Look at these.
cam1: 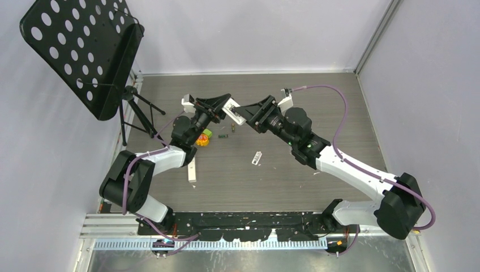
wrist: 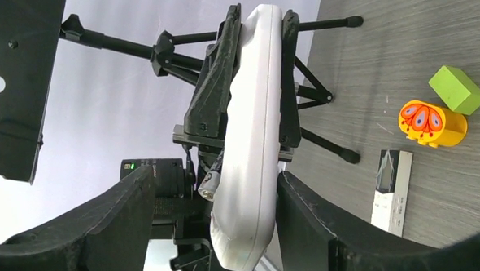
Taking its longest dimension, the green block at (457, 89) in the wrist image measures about 5.5 centimetres.
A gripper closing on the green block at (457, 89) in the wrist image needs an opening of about 3.7 centimetres.
